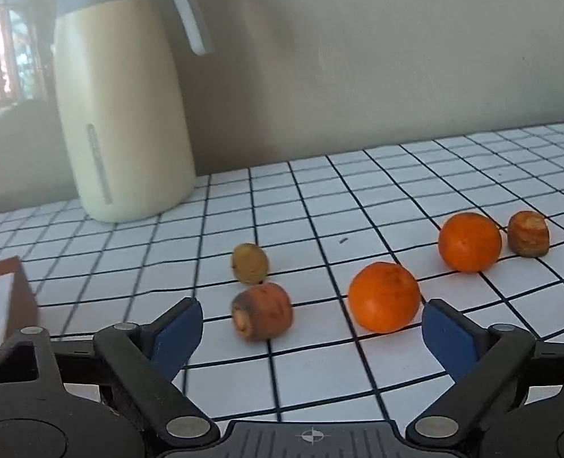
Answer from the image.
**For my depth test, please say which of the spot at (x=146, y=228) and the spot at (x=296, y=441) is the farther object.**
The spot at (x=146, y=228).

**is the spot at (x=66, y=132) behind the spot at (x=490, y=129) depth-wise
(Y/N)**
N.

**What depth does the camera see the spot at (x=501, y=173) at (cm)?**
About 40.6 cm.

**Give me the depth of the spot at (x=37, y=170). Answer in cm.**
About 53.1 cm.

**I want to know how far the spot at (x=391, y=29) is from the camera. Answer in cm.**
About 49.6 cm.

